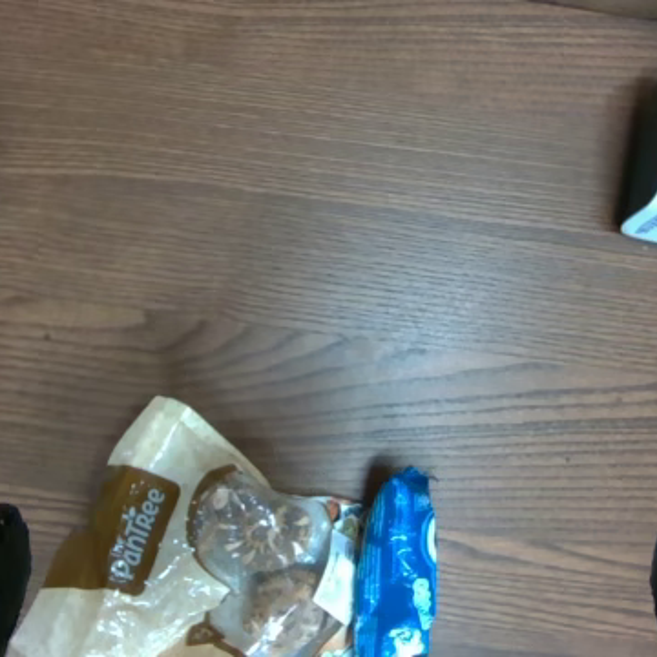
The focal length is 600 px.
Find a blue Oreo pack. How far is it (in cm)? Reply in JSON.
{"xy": [396, 563], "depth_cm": 35.0}
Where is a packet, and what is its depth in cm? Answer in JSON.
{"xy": [203, 572], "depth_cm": 34.9}
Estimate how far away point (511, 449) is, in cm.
40.1
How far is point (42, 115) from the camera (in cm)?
39.7
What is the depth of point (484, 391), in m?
0.402
